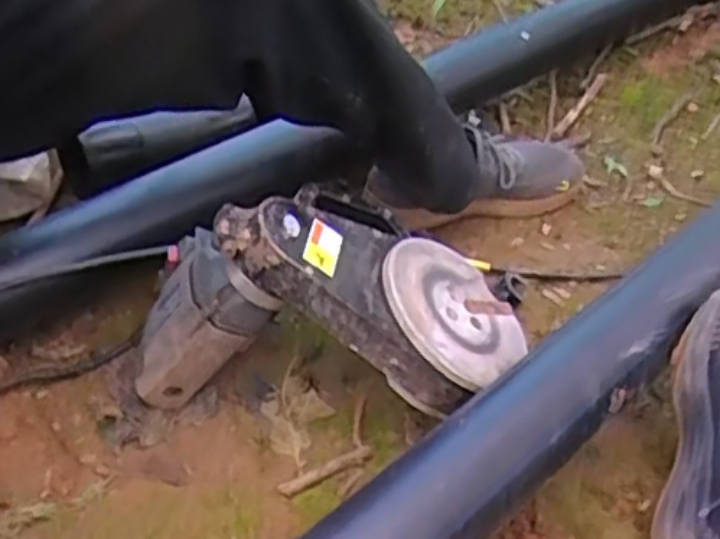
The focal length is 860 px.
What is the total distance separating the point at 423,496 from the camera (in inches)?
23.65

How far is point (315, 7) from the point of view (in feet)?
2.299

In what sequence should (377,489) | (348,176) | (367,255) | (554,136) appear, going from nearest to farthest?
(377,489)
(367,255)
(348,176)
(554,136)

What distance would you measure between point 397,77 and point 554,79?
0.553 metres

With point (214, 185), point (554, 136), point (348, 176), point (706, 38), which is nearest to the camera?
point (214, 185)

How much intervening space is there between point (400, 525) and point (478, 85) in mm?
999

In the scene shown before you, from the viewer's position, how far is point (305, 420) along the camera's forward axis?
0.822m

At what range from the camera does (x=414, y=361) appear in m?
0.732

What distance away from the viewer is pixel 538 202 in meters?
1.044

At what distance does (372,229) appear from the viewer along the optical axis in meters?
0.811

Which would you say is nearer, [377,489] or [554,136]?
[377,489]

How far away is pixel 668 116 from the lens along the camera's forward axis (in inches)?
49.53

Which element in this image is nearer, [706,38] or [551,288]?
[551,288]

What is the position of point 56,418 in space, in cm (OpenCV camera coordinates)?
(-28.3, 14.0, 81.9)

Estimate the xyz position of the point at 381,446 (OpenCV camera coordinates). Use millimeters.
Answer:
(20, 167, 812)

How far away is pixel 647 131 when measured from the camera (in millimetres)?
1213

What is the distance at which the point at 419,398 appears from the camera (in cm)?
75.0

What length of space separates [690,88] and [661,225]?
0.331 m

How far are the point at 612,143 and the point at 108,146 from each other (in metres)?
0.669

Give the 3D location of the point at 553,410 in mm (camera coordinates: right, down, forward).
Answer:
(155, 113, 687)

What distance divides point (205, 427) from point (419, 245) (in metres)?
0.265

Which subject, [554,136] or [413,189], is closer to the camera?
[413,189]

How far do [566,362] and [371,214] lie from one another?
0.238 metres
